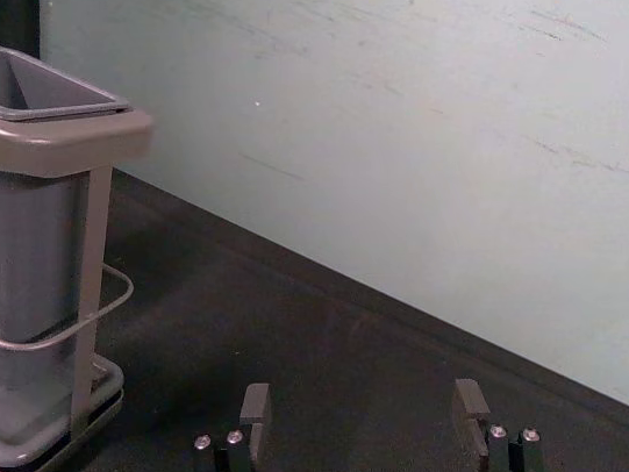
### Which has more distance from the camera: the spot at pixel (128,77) or the spot at pixel (538,402)?
(A) the spot at pixel (538,402)
(B) the spot at pixel (128,77)
B

### As seen in the photo, which lies farther from the camera: the spot at pixel (311,21) or the spot at pixel (86,197)?
(A) the spot at pixel (311,21)
(B) the spot at pixel (86,197)
A

### How far does the spot at pixel (381,297) lie from the point of view of this shot?
(A) 41.3 cm
(B) 13.7 cm
(C) 23.8 cm
A

### Estimate the camera's range to the spot at pixel (286,26).
(A) 285.2 cm
(B) 595.4 cm
(C) 65.4 cm
(D) 136.6 cm
C

### depth from camera for the spot at pixel (602,340)
(A) 39.6 cm
(B) 115.9 cm
(C) 67.7 cm
(D) 23.2 cm
C

